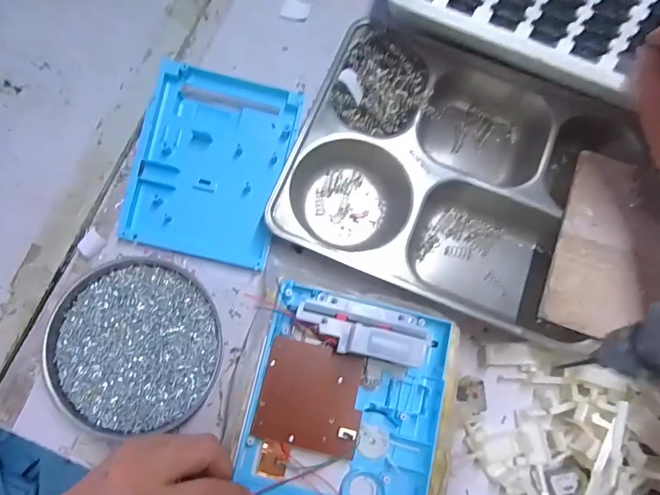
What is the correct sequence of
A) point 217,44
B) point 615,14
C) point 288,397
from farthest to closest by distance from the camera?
1. point 217,44
2. point 615,14
3. point 288,397

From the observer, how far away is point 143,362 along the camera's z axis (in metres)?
0.327

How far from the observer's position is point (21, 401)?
1.031 ft

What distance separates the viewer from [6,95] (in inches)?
14.87

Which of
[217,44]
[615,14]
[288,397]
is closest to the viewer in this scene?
[288,397]

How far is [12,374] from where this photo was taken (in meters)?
0.316

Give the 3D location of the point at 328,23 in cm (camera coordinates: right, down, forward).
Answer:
(-0.4, -22.1, 44.4)

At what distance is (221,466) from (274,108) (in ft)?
0.967

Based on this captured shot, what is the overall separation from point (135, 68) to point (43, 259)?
0.196 m

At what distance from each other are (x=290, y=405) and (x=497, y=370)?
0.178 m

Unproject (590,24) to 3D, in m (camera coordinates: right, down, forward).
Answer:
(0.187, -0.160, 0.345)

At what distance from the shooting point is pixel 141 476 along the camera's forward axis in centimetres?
24.4

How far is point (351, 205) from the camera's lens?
0.387 metres

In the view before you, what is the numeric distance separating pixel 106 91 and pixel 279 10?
0.187 metres

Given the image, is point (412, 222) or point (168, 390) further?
point (412, 222)

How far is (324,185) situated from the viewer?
38.7 cm

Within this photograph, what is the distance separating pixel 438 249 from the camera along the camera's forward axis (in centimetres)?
38.5

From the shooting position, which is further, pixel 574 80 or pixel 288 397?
pixel 574 80

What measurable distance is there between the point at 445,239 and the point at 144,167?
0.270 metres

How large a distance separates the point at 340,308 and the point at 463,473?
169mm

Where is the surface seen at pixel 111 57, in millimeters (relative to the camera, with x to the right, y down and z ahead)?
(-207, -178, 397)

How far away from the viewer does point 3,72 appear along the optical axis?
0.382 meters

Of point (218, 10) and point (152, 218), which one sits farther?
point (218, 10)
